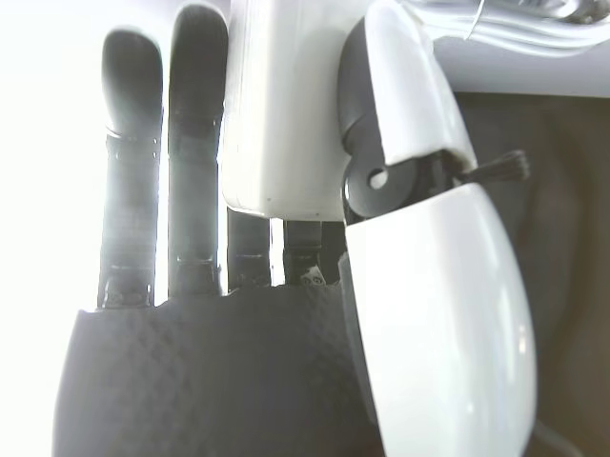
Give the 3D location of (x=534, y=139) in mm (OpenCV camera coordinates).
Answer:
(360, -156, 466)

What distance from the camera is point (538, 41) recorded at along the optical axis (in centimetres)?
21.0

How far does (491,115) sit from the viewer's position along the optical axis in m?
0.490

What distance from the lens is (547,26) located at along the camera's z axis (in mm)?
203

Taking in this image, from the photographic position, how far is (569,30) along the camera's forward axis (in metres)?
0.202

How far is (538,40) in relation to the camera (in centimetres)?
20.9

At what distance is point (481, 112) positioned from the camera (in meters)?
0.496

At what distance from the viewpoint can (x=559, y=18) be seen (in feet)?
0.660

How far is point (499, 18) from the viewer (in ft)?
0.669

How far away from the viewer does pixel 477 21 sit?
206mm
